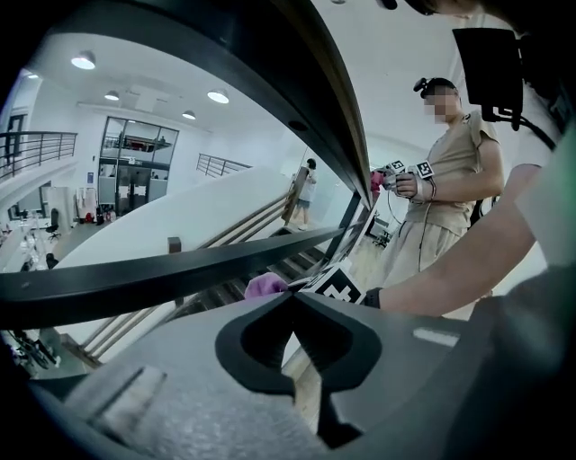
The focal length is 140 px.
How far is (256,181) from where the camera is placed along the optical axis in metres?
1.877

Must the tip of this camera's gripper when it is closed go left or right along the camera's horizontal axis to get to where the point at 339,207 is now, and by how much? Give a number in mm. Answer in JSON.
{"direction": "right", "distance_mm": 1490}

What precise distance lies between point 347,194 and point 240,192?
312.4 cm

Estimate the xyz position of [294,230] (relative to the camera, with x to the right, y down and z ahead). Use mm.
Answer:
(106, 88, 2839)

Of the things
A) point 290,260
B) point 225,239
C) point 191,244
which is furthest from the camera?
point 290,260

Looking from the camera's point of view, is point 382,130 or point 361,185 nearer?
point 361,185

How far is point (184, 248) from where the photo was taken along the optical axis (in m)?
1.421

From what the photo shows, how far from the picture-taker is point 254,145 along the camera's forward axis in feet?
11.520

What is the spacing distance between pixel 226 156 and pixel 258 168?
3.534m

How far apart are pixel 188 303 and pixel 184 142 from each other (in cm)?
677.7

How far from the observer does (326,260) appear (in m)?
0.629

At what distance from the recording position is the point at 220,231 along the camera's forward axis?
1.747 metres

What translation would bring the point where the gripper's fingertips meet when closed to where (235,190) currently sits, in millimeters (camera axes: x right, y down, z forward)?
(-722, -520, 1576)

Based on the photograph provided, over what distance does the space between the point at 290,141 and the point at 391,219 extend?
481.9 centimetres

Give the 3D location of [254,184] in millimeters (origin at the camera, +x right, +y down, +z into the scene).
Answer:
(-512, -604, 1881)

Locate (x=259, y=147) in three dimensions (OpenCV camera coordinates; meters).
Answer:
(-0.828, -2.173, 3.398)

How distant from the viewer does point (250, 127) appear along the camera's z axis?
3.553 meters

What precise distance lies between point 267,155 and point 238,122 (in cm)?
215.3

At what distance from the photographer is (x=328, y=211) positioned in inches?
162.04

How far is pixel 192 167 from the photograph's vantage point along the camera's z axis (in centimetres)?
550.9

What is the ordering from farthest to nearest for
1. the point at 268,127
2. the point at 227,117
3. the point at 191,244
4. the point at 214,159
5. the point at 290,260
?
the point at 214,159, the point at 227,117, the point at 268,127, the point at 290,260, the point at 191,244

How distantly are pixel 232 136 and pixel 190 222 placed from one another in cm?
426.8

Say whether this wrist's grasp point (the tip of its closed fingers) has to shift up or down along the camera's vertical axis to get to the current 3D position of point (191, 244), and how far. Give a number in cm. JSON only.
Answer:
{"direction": "down", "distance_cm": 18.1}

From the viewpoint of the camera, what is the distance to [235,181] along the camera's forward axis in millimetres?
1633

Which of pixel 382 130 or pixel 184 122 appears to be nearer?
pixel 382 130

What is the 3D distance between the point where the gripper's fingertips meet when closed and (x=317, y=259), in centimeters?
221.8

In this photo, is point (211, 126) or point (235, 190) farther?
point (211, 126)
